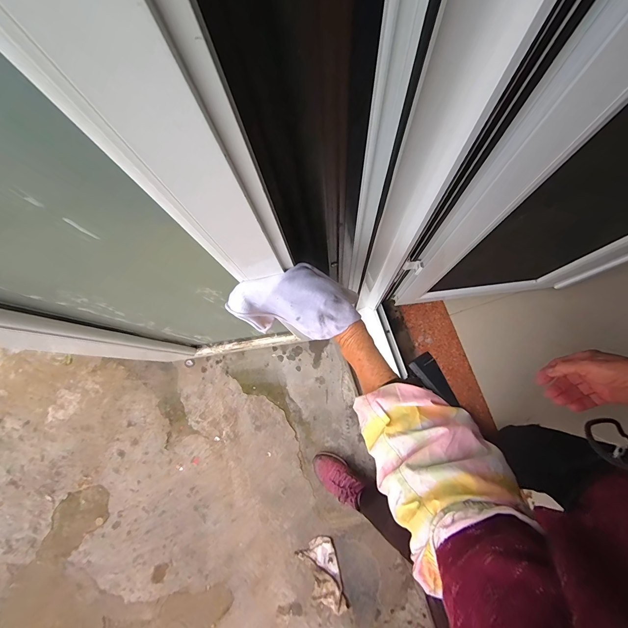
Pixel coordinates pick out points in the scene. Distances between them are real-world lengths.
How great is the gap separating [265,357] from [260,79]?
2.960 ft

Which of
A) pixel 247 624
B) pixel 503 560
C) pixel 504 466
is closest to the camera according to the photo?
pixel 503 560

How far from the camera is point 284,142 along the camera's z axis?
0.848 ft

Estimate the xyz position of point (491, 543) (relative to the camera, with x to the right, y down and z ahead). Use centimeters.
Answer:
(10.9, 14.1, 19.0)

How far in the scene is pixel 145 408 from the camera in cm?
107.9

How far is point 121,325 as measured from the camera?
57.8 cm

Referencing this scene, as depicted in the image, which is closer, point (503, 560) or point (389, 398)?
point (503, 560)

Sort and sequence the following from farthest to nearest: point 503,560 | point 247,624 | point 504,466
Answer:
1. point 247,624
2. point 504,466
3. point 503,560

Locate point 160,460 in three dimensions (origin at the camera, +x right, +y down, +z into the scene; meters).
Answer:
(-0.526, 0.504, 1.062)

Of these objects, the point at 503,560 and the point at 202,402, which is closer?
the point at 503,560

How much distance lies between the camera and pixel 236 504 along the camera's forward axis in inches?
40.57

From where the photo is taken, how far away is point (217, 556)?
99.8cm

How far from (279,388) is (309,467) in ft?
0.858

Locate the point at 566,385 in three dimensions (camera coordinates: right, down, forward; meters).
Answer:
(0.362, 0.103, 0.443)

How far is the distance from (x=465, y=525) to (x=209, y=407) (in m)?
1.000

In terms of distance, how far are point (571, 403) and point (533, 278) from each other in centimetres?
54.6

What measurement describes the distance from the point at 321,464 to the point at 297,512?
18.5cm

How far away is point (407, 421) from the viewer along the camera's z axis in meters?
0.303

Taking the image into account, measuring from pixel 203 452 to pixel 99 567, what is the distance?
46.7cm

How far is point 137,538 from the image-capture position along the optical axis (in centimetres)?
101.5

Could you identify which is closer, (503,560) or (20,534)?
(503,560)

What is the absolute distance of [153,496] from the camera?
104.5cm

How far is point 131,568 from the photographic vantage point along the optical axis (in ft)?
3.267
